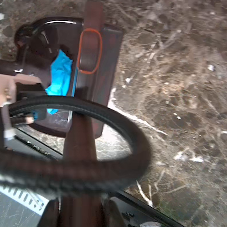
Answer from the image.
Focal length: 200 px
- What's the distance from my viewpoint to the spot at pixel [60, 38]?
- 26.0 cm
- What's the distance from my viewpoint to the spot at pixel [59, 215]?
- 7.9 cm
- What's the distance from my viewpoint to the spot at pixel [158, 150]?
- 33.7 cm
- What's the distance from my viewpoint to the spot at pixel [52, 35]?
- 25.6 cm
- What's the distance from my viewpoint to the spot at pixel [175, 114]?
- 32.0 cm
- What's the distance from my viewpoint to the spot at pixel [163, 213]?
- 37.1 cm
